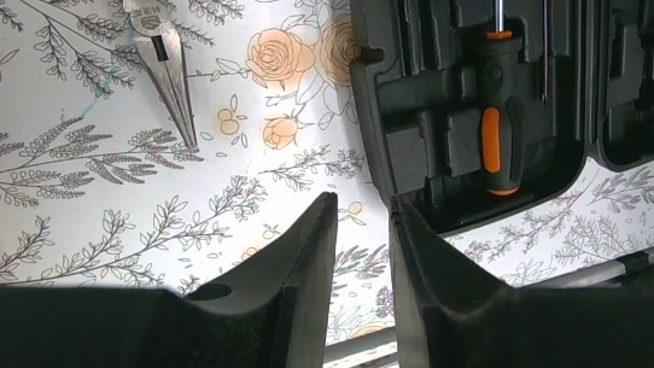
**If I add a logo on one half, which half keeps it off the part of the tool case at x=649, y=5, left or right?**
Left

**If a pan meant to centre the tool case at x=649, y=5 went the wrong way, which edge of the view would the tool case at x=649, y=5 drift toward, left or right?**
Right

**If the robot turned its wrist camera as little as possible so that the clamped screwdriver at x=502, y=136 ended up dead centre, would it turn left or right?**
Right

